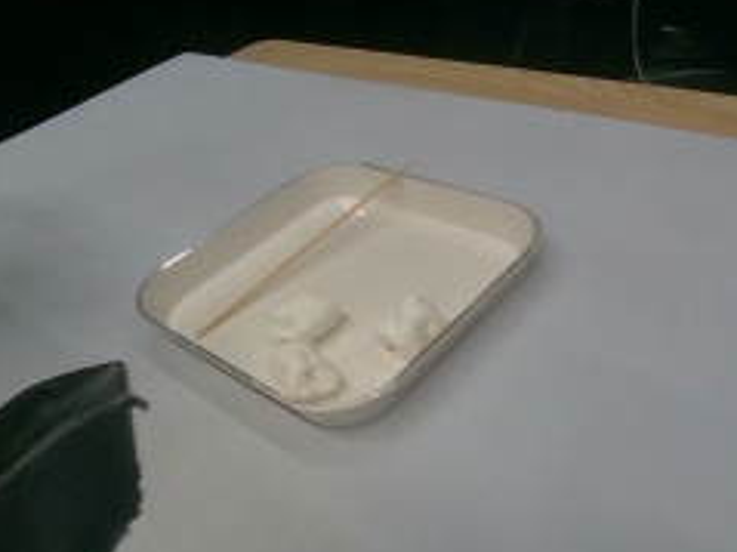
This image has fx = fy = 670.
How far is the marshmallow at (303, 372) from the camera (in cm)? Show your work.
Actual size ≈ 2.9 cm
Edge pixels: (278, 347), (326, 395)
Apparent size = √((326 - 278)² + (395 - 347)²) = 68 px
Depth = focal length · actual size / apparent size = 670 · 2.9 / 68 = 28.6 cm
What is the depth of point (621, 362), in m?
0.259
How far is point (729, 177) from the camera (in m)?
0.340
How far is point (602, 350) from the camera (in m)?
0.265
